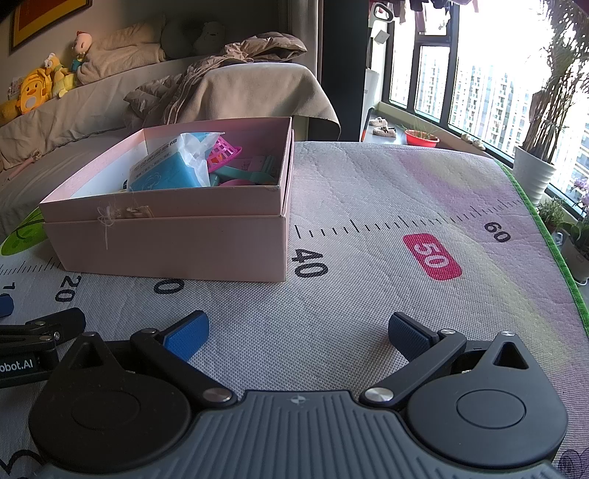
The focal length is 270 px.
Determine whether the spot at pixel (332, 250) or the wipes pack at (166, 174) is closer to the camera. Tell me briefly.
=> The wipes pack at (166, 174), by the look of it.
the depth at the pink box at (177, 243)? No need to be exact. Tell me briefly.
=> 16 cm from the camera.
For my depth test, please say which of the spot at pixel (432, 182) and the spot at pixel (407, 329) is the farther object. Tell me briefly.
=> Looks like the spot at pixel (432, 182).
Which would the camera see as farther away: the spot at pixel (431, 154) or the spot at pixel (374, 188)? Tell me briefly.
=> The spot at pixel (431, 154), by depth.
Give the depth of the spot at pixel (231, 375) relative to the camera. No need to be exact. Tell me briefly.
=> Roughly 13 cm from the viewpoint.
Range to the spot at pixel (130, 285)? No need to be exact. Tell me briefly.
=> Its depth is about 17 cm.
